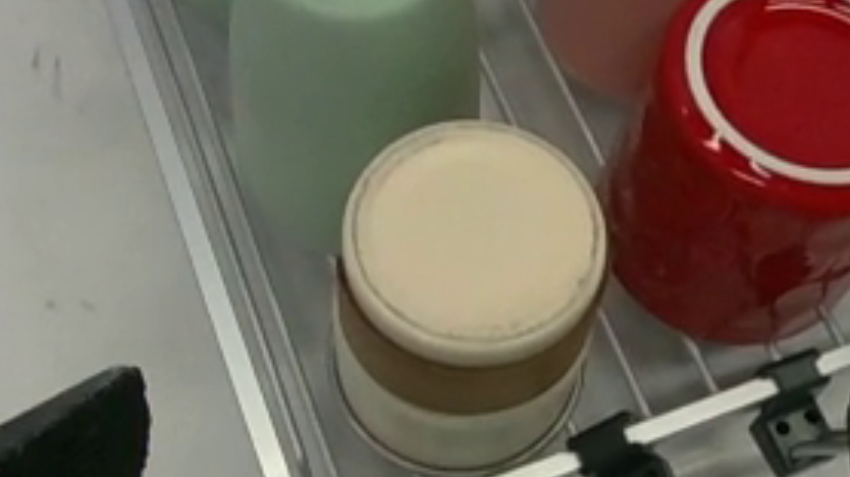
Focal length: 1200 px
**Question:** If one arm comes in from the left edge of the photo and another from the right, which arm is nearer to the red mug, right or left? Answer in JSON.
**Answer:** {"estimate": "right"}

**Question:** Were the beige cup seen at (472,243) swapped with the red mug, would the beige cup move toward the right side of the frame? Answer in JSON.
**Answer:** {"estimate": "yes"}

**Question:** Trimming the image from the top edge downward, which of the beige cup or the red mug stays visible longer? Answer in JSON.
**Answer:** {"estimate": "the beige cup"}

**Question:** Cropping slivers off the image's lower edge, which object is lost sooner, the red mug or the beige cup? Answer in JSON.
**Answer:** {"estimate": "the beige cup"}

